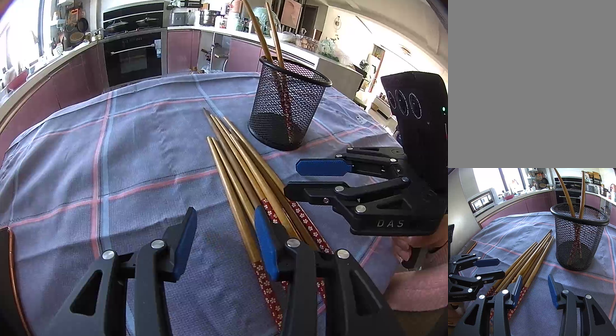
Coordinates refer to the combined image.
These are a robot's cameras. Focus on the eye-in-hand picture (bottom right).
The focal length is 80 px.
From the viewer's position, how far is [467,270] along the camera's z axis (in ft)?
0.626

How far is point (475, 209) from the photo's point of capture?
59.4 cm

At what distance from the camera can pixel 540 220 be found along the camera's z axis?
0.286 meters

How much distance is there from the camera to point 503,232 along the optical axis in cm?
29.0

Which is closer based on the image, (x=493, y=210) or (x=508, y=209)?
(x=493, y=210)

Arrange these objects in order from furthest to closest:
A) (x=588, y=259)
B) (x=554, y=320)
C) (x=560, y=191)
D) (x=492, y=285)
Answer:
1. (x=560, y=191)
2. (x=492, y=285)
3. (x=588, y=259)
4. (x=554, y=320)

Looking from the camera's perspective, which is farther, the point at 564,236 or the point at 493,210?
the point at 493,210

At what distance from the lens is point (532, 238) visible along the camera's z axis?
0.708 ft

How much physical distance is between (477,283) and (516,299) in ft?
0.233

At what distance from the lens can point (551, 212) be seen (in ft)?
0.305

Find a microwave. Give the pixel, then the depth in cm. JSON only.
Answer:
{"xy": [483, 200], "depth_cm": 61.6}

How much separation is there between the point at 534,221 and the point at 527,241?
11.8 cm

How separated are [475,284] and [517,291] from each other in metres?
0.069

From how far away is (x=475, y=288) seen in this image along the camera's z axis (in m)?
0.084

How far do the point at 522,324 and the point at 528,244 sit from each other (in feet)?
0.573

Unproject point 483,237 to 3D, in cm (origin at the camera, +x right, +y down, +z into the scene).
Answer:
(-23.1, -7.5, 32.4)

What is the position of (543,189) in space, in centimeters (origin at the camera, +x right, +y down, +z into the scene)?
(29.1, -170.4, 163.1)

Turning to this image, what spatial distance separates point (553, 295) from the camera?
7.5 centimetres
